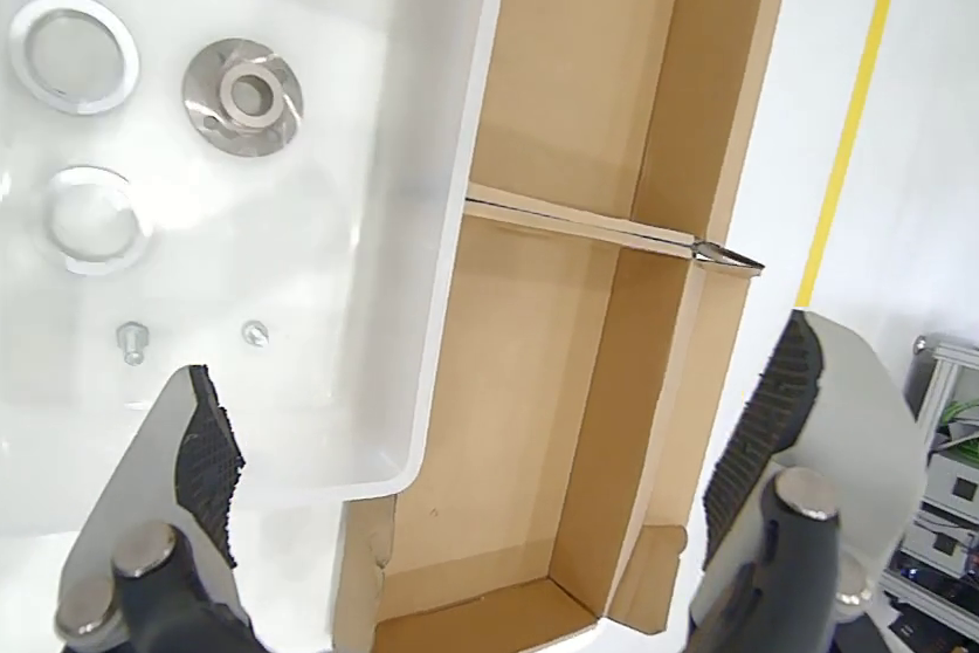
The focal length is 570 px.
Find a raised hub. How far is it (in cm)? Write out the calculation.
Location: (240, 95)
Edge pixels: (203, 138), (282, 59)
Size in the image = √((282 - 203)² + (138 - 59)²) = 112 px
True size ≈ 5.5 cm
Distance from the camera = focal length × true size / size in the image = 570 × 5.5 / 112 = 28.0 cm
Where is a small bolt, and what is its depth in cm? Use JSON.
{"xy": [130, 344], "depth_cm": 28.7}
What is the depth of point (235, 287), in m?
0.308
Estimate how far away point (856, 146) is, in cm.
190.6
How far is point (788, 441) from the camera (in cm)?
8.8
